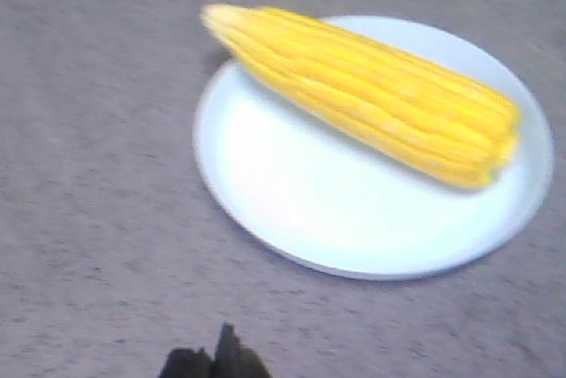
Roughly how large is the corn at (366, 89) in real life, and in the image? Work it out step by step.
True size ≈ 19.1 cm
Edges: (202, 16), (511, 154)
Apparent size = √((511 − 202)² + (154 − 16)²) = 338 px
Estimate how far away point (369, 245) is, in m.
0.333
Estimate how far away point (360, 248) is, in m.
0.332
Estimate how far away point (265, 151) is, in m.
0.375
